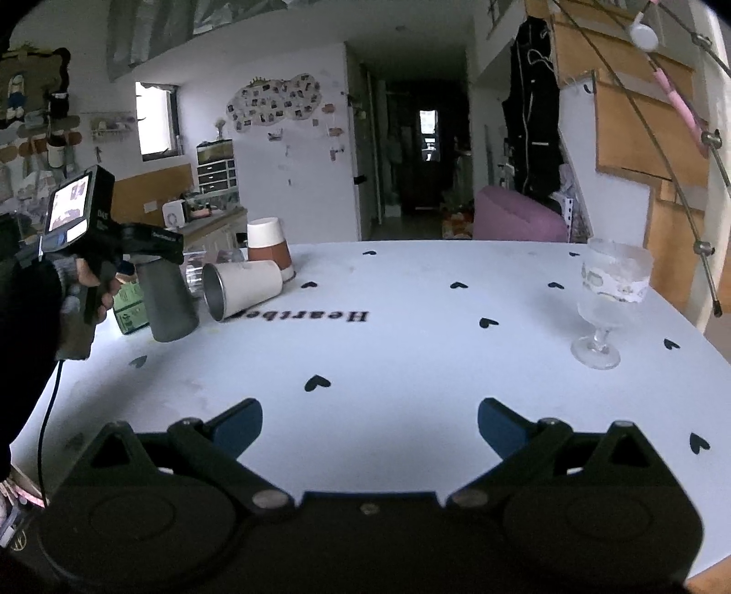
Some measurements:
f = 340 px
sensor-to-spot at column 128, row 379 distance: 0.32 meters
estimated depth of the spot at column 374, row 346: 0.35 meters
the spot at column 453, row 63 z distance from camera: 2.69 meters
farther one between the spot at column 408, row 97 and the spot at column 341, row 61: the spot at column 408, row 97
